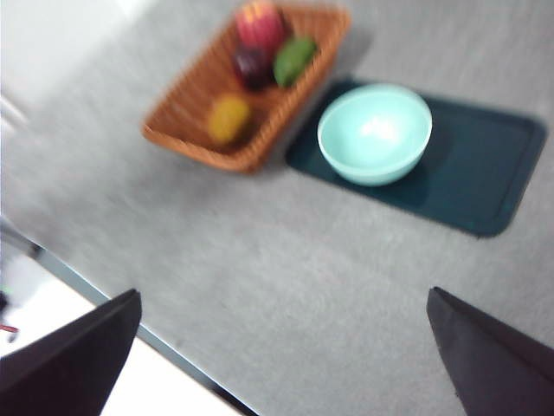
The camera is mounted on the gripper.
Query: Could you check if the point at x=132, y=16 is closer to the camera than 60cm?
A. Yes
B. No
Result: B
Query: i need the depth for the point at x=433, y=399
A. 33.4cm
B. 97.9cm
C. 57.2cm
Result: A
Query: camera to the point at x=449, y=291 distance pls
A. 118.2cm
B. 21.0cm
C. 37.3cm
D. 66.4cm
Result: C
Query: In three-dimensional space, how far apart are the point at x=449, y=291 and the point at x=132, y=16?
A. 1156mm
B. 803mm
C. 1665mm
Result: B
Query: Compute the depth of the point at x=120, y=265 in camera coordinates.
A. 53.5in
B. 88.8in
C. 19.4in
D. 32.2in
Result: C
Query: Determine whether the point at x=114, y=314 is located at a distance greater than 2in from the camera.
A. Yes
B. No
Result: A
